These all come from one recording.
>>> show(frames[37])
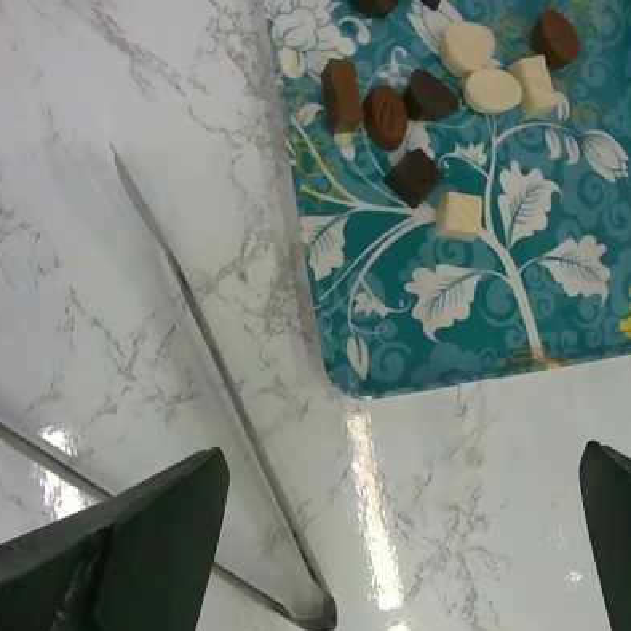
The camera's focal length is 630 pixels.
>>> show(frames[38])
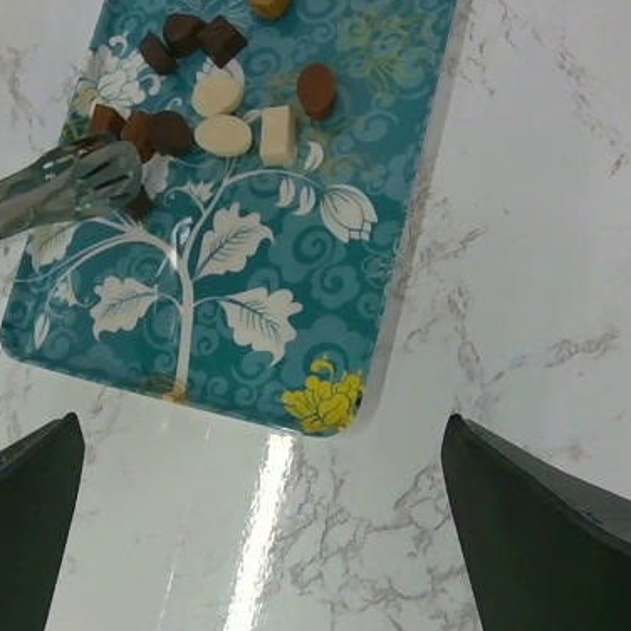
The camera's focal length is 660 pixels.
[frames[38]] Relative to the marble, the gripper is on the left.
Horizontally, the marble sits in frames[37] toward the right.
